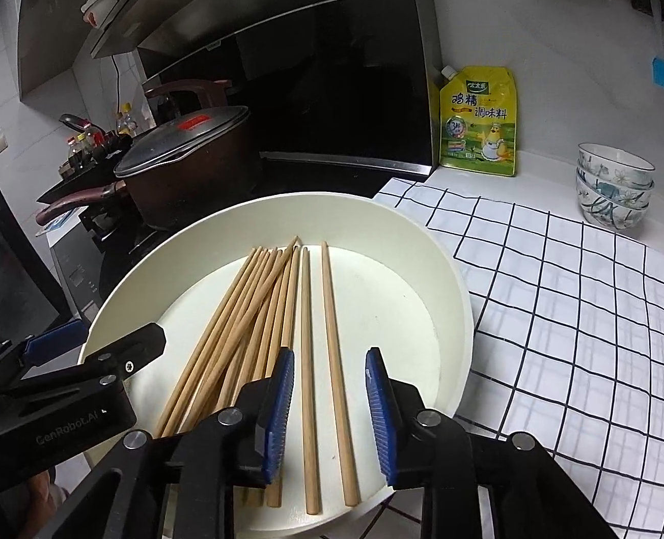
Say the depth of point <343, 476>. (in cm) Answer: 15.2 cm
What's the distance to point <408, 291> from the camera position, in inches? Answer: 9.9 in
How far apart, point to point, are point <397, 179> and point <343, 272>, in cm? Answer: 20.6 cm
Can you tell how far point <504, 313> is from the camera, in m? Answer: 0.245 m
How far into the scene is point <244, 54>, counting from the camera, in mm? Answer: 499 mm
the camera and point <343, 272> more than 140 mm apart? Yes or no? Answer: yes
